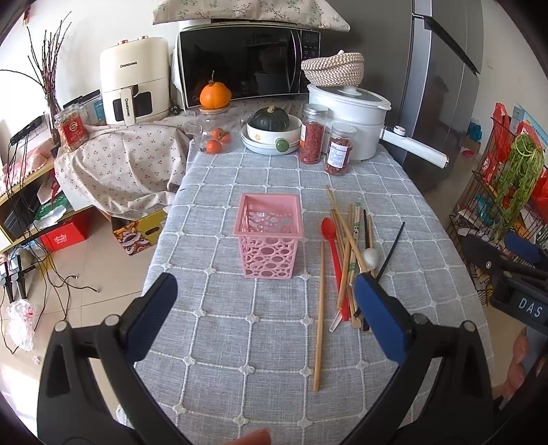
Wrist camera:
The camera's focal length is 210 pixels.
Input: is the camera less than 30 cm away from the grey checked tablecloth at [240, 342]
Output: Yes
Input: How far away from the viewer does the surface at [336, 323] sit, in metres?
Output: 0.244 m
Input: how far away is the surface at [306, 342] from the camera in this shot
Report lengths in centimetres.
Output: 22.8 cm
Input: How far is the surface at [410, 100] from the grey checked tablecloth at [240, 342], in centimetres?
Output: 76.6 cm
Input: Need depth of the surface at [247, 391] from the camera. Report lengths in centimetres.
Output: 18.1 cm
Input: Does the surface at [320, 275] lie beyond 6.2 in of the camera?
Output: Yes
